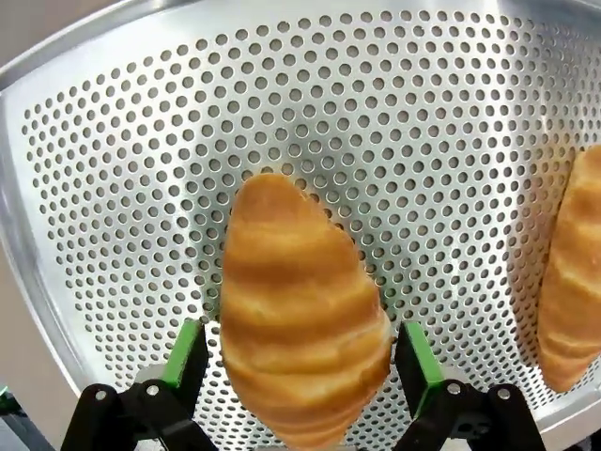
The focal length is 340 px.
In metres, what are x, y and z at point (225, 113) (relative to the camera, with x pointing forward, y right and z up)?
(0.124, -0.029, 0.046)

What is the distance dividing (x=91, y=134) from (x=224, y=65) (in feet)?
0.217

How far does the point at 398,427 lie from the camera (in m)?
0.183

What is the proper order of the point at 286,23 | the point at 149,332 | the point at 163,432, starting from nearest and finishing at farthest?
the point at 163,432 < the point at 286,23 < the point at 149,332

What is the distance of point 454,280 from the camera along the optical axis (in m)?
0.151

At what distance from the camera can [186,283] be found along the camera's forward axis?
14.8cm

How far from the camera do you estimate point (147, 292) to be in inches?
5.85

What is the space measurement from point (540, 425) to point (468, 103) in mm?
250

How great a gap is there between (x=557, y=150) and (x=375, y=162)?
9.6 centimetres

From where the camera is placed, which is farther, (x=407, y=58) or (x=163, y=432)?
(x=407, y=58)

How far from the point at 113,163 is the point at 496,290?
0.630 feet

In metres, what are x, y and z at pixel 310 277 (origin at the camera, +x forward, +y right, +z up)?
(0.108, 0.003, -0.015)

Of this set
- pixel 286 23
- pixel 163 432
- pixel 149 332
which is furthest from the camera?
pixel 149 332

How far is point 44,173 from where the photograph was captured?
0.129 m

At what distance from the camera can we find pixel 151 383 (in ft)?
0.302

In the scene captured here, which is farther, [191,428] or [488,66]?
[488,66]

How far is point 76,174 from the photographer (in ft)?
0.426

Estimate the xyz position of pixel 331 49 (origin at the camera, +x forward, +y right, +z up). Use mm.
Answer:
(117, 12, 70)

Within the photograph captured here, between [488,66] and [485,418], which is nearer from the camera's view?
[485,418]

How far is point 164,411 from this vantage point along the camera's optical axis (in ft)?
0.267

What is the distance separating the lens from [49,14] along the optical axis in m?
0.104

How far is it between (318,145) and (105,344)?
0.505ft

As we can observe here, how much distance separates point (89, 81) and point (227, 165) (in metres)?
0.075
